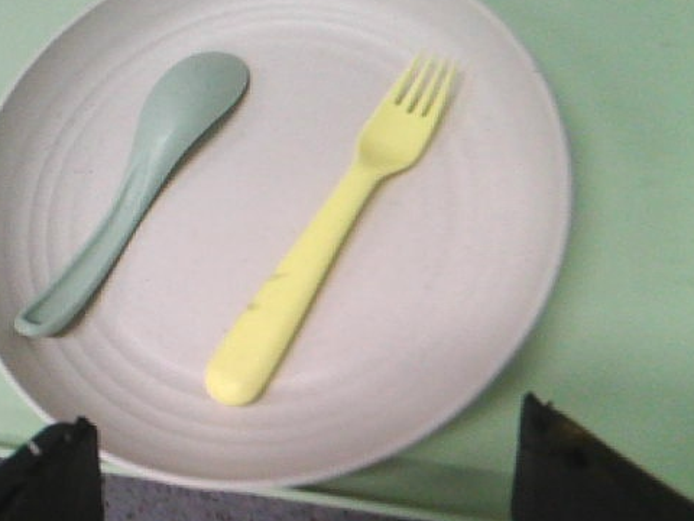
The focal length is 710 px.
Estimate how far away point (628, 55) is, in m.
0.289
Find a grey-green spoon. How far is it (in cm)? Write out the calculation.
Location: (136, 191)
Opposite edges: (19, 332), (227, 53)
Size in pixels = sqrt((227 - 19)^2 + (332 - 53)^2) = 348 px
Physical size: about 14.3 cm
Depth = focal length * physical size / size in pixels = 710 * 14.3 / 348 = 29.2 cm
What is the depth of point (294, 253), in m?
0.267
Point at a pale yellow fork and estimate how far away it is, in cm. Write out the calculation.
Location: (323, 255)
Opposite edges: (219, 402), (446, 61)
Size in pixels = sqrt((446 - 219)^2 + (402 - 61)^2) = 410 px
Physical size: about 16.5 cm
Depth = focal length * physical size / size in pixels = 710 * 16.5 / 410 = 28.6 cm
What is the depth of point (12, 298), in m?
0.270
